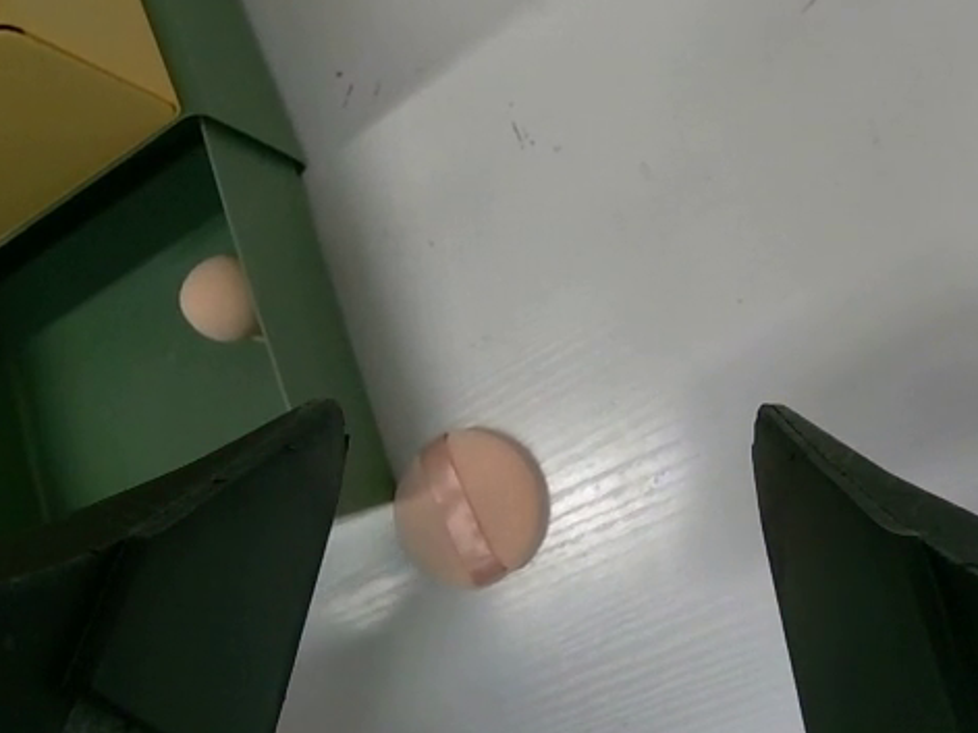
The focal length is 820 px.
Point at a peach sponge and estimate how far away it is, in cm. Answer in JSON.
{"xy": [472, 505], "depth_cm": 30.7}
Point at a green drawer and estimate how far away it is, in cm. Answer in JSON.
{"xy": [289, 293], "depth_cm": 30.8}
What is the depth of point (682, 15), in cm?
31.6
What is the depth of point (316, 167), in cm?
35.8
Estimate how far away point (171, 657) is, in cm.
8.8
